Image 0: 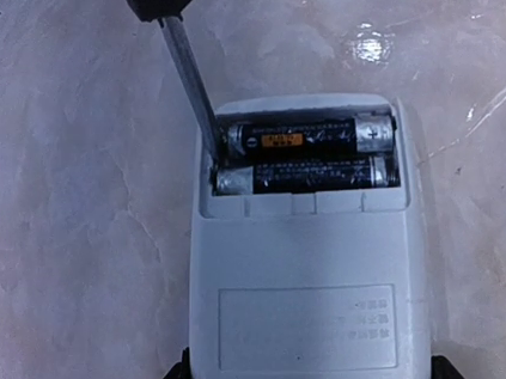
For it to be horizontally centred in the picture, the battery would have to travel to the left.
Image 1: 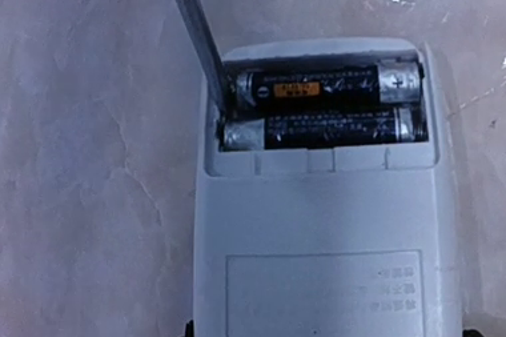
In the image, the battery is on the right.
